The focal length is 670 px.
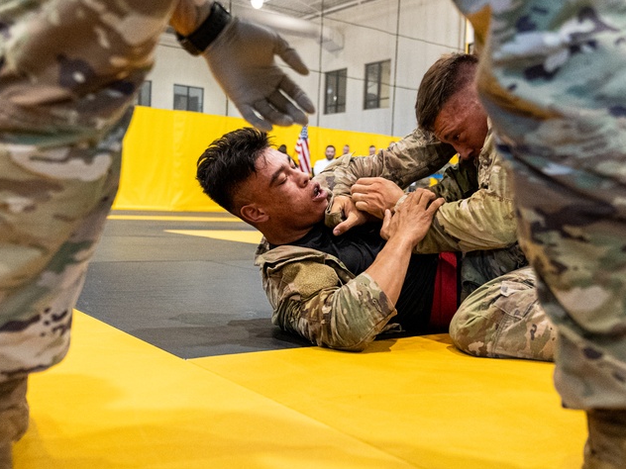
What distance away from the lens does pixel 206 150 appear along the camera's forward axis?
86.4 inches

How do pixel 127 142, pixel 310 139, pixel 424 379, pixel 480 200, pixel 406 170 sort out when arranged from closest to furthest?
pixel 424 379 → pixel 480 200 → pixel 406 170 → pixel 127 142 → pixel 310 139

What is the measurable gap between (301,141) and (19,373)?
11.5 m

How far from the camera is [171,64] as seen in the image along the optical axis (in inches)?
745

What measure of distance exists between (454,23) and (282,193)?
16.4 metres

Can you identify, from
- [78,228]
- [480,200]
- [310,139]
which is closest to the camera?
[78,228]

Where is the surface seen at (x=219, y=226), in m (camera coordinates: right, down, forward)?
(-1.13, -0.10, 8.38)

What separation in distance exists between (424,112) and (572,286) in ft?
4.73

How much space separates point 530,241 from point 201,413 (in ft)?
2.59

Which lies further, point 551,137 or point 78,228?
point 78,228

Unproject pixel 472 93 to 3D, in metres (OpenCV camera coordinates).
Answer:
(0.48, -0.43, 1.99)

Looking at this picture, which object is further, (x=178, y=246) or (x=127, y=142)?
(x=127, y=142)

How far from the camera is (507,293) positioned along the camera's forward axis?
1.81 metres

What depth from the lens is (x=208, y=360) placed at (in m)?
1.73

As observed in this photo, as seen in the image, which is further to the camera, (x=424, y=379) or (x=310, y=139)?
(x=310, y=139)

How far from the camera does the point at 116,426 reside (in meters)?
1.23

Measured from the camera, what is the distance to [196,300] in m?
2.71

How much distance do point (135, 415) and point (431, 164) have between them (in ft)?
4.68

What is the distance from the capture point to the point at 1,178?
0.83 metres

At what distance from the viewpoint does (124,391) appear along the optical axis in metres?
1.44

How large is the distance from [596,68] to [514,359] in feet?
4.11

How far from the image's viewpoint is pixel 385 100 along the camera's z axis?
18057 millimetres

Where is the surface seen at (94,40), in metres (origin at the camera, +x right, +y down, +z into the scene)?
(-0.25, -0.23, 0.81)
